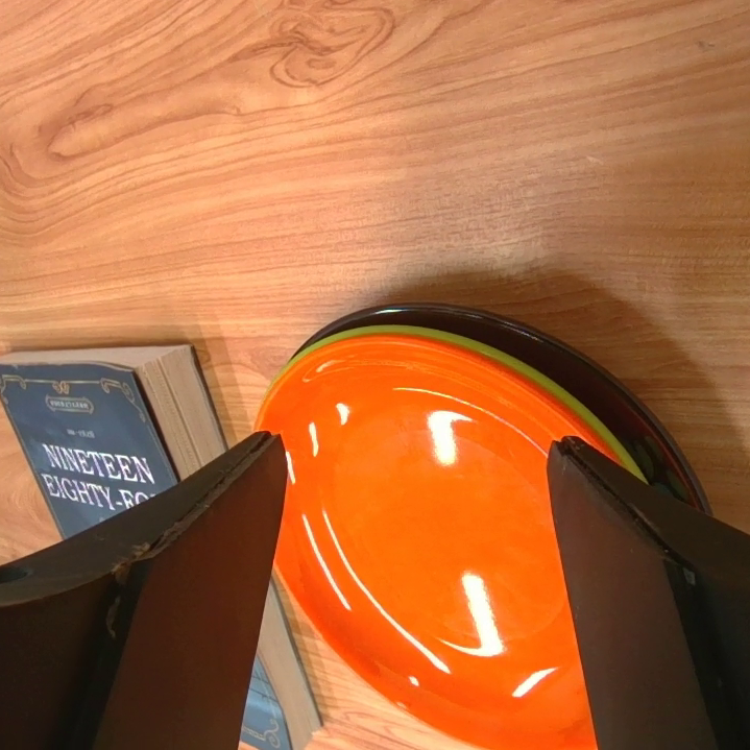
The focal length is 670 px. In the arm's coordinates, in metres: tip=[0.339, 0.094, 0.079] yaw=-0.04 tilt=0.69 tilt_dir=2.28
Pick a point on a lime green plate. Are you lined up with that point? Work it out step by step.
Lime green plate: pixel (537, 377)
Going straight down, the gripper lands at: (475, 393)
Gap right in the picture ≈ 0.016 m
Gap up in the picture ≈ 0.007 m
Picture right, in the arm's axes = (cos(yaw), sin(yaw)) = (cos(-0.04), sin(-0.04)) = (0.999, -0.040)
Picture up, in the arm's axes = (-sin(yaw), cos(yaw)) = (0.040, 0.999)
Move = gap right × picture right + gap up × picture up = 0.016 × (0.999, -0.040) + 0.007 × (0.040, 0.999) = (0.016, 0.006) m
Goal = tip + move = (0.339, 0.094) + (0.016, 0.006) = (0.355, 0.100) m
Distance to move = √(0.016² + 0.006²) = 0.017 m
Lined up (within 0.02 m)? 0.017 < 0.02, so yes
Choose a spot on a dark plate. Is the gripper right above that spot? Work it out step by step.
Dark plate: pixel (633, 406)
Going straight down, the gripper lands at: (475, 393)
Gap right in the picture ≈ 0.038 m
Gap up in the picture ≈ 0.000 m
Picture right, in the arm's axes = (cos(yaw), sin(yaw)) = (cos(-0.04), sin(-0.04)) = (0.999, -0.040)
Picture up, in the arm's axes = (-sin(yaw), cos(yaw)) = (0.040, 0.999)
Move = gap right × picture right + gap up × picture up = 0.038 × (0.999, -0.040) + 0.000 × (0.040, 0.999) = (0.038, -0.002) m
Goal = tip + move = (0.339, 0.094) + (0.038, -0.002) = (0.377, 0.092) m
Distance to move = √(0.038² + (-0.002)²) = 0.038 m
Lined up (within 0.02 m)? 0.038 ≥ 0.02, so no
